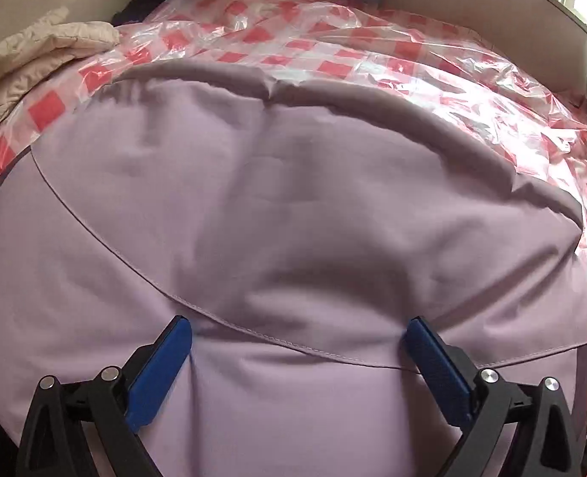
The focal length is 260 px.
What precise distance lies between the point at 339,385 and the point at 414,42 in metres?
0.694

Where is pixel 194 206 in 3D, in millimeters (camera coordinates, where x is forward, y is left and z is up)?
(133, 53, 17)

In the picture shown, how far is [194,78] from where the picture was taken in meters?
0.172

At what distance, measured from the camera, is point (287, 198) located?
128mm

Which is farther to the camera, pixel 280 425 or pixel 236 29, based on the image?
pixel 236 29

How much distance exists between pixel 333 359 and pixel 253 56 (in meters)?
0.531

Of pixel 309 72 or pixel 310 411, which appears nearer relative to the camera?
pixel 310 411

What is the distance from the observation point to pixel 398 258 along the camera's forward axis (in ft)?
0.361

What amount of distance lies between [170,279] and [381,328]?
101 mm

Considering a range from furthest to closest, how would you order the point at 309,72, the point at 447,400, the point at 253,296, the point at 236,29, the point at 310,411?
the point at 236,29 → the point at 309,72 → the point at 253,296 → the point at 310,411 → the point at 447,400

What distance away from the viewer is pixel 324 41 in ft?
1.549

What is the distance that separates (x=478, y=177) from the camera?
0.132 meters

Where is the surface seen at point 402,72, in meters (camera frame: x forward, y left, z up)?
(0.394, -0.204, 0.317)

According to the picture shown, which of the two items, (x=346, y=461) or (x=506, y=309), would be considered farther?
(x=506, y=309)

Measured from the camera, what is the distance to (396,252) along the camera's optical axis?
111mm

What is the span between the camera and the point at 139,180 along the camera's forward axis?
13.6 centimetres

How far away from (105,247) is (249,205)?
0.084 meters

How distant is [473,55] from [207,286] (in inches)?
30.23

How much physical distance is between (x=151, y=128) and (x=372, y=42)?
1.822 feet

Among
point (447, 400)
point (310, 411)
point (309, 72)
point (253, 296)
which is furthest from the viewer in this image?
point (309, 72)

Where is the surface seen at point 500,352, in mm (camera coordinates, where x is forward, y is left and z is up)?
(88, -100, -54)

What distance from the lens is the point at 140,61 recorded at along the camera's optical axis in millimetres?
360

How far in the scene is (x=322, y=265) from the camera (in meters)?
0.113
